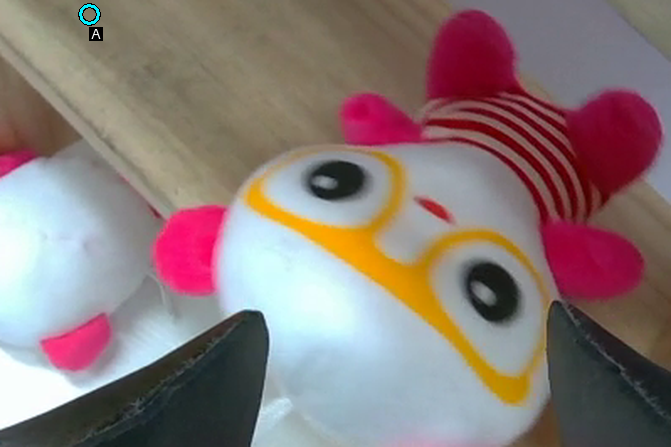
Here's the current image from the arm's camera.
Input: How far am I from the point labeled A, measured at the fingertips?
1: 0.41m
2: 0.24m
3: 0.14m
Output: 2
